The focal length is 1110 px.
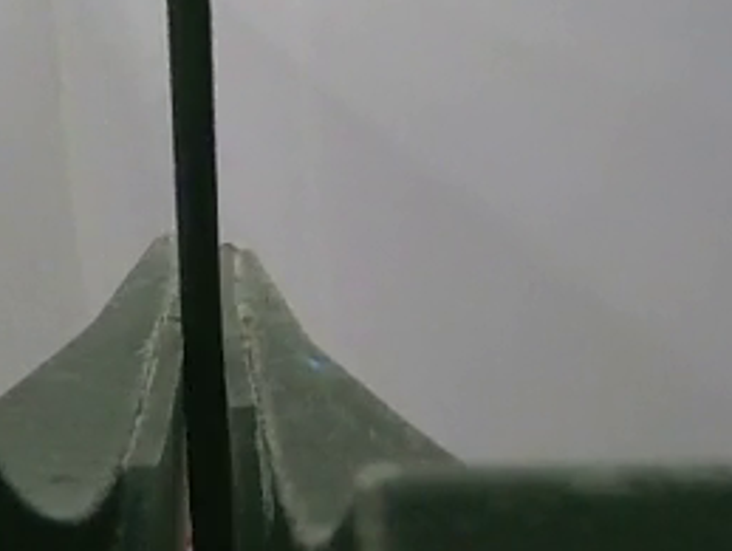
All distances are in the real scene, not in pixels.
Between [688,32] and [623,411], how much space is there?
0.256 m

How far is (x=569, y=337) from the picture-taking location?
789 millimetres

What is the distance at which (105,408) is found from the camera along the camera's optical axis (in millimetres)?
88

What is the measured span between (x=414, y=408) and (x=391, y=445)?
76.4cm

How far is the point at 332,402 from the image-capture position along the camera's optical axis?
93mm

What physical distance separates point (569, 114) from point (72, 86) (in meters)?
0.399

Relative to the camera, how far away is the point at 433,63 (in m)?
0.770

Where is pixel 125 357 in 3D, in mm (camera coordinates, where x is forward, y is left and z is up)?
(100, 22, -7)

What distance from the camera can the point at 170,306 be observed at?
0.381 feet

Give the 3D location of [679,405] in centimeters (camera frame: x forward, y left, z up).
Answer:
(77.7, -20.3, -8.3)

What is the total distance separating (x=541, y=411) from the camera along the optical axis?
0.811 m

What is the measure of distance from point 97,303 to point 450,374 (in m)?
0.305

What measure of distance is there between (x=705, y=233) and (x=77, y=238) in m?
0.488

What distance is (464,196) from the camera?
788mm

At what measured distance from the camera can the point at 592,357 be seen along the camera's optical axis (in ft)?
2.582

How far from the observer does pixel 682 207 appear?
74.2cm

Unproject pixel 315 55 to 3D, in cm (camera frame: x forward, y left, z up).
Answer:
(79.8, 3.7, 16.0)
